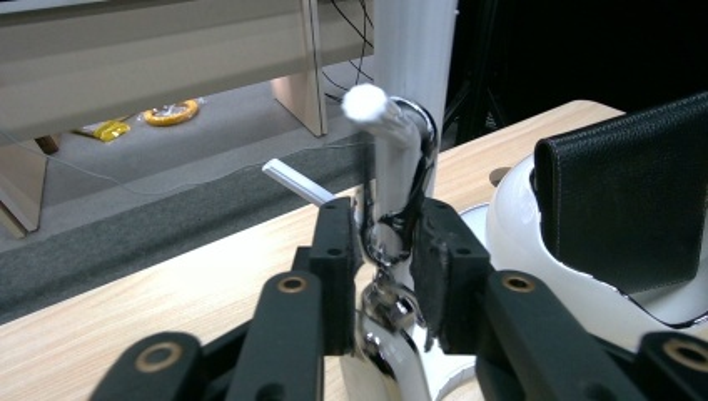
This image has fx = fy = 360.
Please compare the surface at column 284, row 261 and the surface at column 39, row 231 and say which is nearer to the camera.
the surface at column 284, row 261
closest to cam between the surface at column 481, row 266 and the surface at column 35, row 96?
the surface at column 481, row 266
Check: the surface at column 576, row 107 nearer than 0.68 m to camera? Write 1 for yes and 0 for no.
1
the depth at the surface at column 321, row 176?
1.504 m
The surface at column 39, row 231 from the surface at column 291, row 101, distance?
1.136 m
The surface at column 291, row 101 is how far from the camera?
1.794 m
